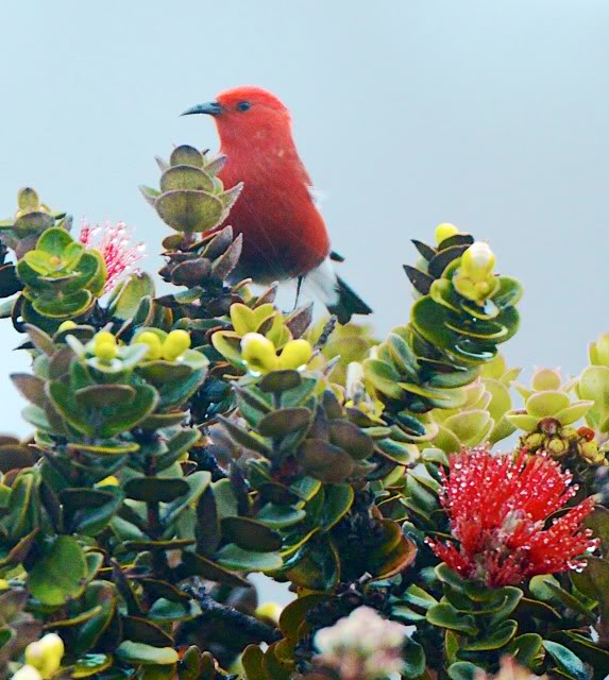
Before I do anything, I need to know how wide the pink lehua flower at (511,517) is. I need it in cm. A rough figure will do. A grasp on the pink lehua flower at (511,517) requires a jaw opening of about 7 cm.
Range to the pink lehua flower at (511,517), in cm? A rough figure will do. The pink lehua flower at (511,517) sits 72 cm from the camera.
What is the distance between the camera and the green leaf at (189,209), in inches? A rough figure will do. The depth of the green leaf at (189,209) is 31 in.
